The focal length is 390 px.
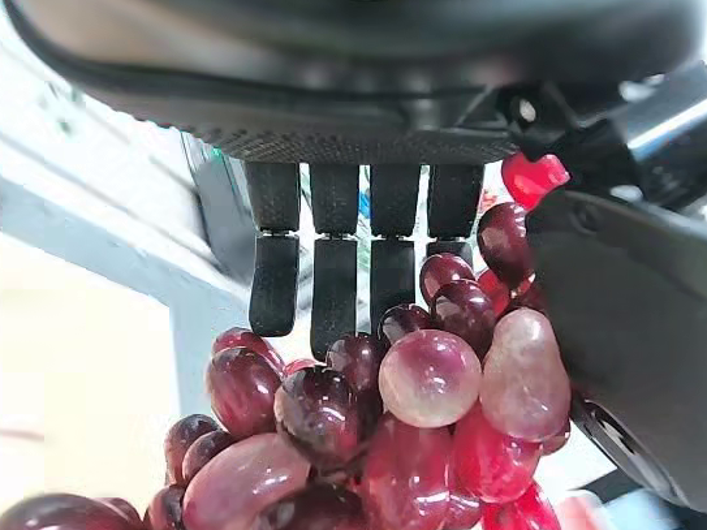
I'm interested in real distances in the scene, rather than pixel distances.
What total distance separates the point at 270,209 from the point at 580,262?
0.099m

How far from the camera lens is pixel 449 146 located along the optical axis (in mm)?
71

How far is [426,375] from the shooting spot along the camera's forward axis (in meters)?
0.077

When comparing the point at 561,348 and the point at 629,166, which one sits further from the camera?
the point at 561,348

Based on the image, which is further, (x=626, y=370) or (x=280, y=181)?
(x=280, y=181)

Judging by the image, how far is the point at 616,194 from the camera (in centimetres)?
5.5

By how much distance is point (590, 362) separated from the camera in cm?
7.3

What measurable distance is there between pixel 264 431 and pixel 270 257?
0.239 ft

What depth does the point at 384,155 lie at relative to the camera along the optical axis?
0.267ft

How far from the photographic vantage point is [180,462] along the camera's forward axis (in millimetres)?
92

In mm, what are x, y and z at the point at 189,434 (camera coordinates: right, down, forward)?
(-41, 42, 98)

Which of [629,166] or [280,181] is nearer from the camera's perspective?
[629,166]

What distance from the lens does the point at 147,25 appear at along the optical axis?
0.159 feet

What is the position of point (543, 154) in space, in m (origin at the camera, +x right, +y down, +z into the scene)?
(0.030, -0.017, 0.062)

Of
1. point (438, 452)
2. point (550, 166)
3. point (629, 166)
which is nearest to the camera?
point (629, 166)

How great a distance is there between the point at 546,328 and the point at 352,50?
62 millimetres

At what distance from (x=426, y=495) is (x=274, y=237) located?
3.90 inches

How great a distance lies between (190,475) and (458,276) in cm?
8.4

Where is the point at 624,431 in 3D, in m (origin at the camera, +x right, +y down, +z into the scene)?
(0.055, 0.034, 0.079)

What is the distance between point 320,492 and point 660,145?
0.253ft

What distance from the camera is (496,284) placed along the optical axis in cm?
11.4

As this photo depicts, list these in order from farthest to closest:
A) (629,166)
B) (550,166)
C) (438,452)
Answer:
1. (550,166)
2. (438,452)
3. (629,166)

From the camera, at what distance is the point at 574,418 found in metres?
0.087
